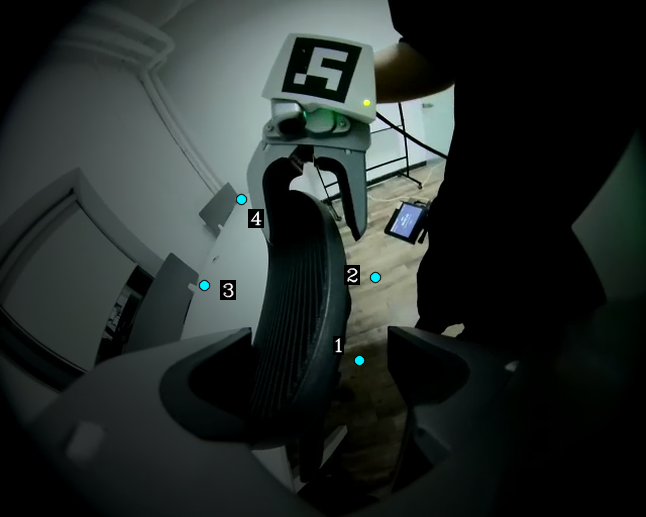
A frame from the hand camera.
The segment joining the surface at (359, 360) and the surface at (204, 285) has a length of 1130mm.
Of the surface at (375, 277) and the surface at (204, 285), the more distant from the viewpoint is the surface at (375, 277).
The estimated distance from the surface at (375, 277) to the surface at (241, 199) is 1687mm.
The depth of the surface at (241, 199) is 1620mm.
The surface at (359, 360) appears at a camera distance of 926mm.
